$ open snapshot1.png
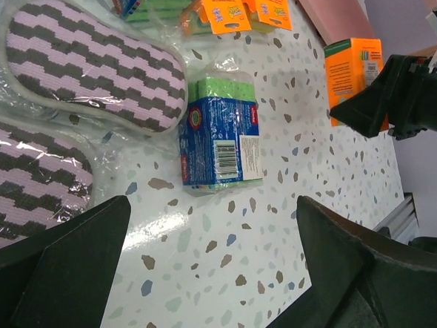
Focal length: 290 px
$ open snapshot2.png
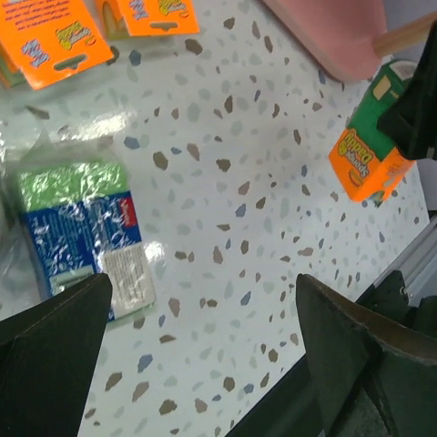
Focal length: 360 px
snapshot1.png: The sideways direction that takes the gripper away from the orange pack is left.
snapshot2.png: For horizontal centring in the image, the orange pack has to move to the right.
